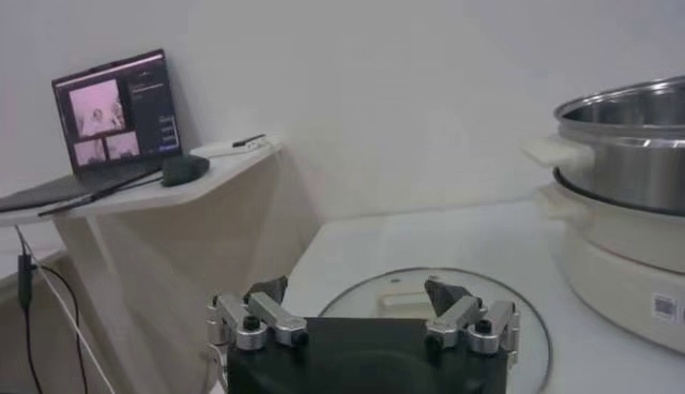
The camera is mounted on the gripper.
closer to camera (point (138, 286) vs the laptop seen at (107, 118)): laptop seen at (107, 118)
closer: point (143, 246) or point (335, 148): point (335, 148)
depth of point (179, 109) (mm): 840
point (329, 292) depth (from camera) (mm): 559
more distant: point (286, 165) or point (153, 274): point (153, 274)
